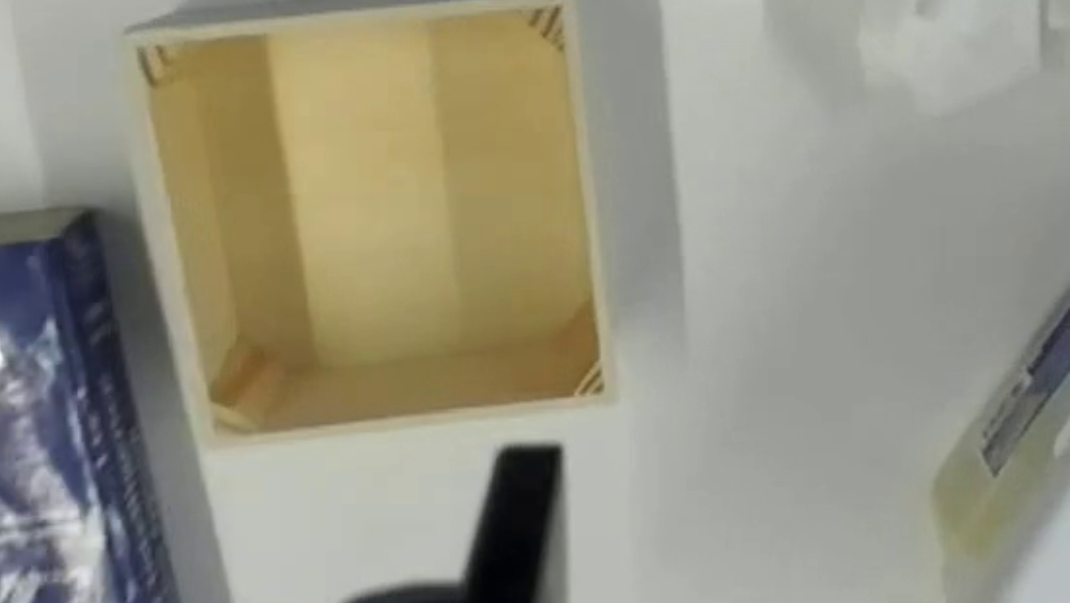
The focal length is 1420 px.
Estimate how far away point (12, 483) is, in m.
0.463
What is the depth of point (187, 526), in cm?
52.2
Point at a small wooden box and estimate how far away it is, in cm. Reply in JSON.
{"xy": [369, 223], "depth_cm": 49.2}
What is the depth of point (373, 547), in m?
0.532
